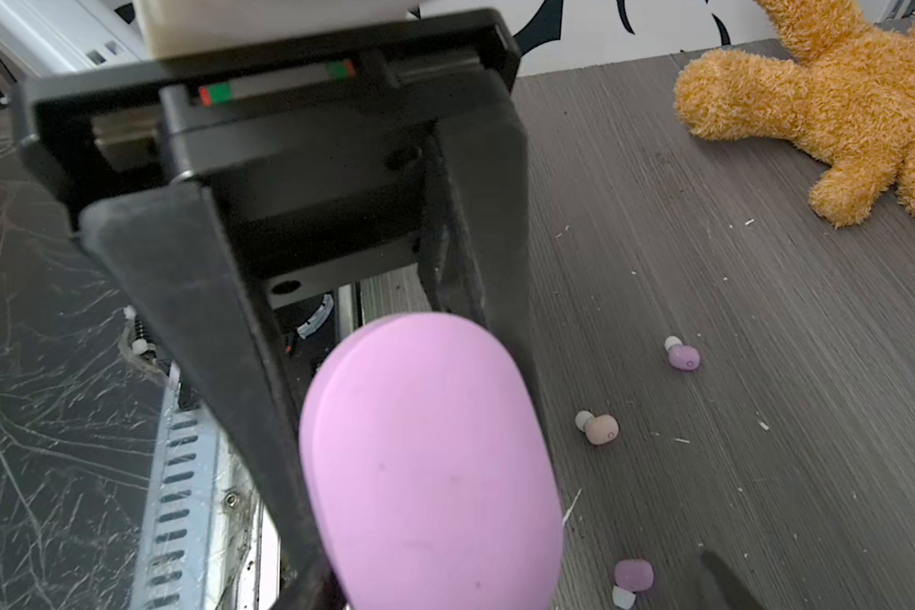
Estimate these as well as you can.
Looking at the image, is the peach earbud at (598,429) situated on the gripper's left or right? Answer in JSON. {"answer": "right"}
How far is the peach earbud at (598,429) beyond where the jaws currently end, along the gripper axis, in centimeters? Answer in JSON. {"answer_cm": 21.0}
